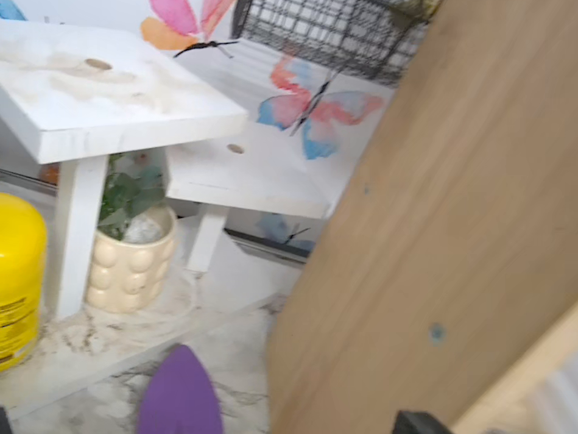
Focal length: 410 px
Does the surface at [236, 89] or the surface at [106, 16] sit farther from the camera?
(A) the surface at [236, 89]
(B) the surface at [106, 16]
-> (A) the surface at [236, 89]
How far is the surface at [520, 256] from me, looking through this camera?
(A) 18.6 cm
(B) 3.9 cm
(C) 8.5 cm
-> (A) 18.6 cm
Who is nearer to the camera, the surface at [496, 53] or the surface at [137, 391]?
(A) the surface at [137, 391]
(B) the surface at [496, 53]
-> (B) the surface at [496, 53]
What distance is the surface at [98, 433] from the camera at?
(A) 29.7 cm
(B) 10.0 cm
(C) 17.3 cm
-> (A) 29.7 cm
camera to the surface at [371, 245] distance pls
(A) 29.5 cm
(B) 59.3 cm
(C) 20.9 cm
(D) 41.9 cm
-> (A) 29.5 cm
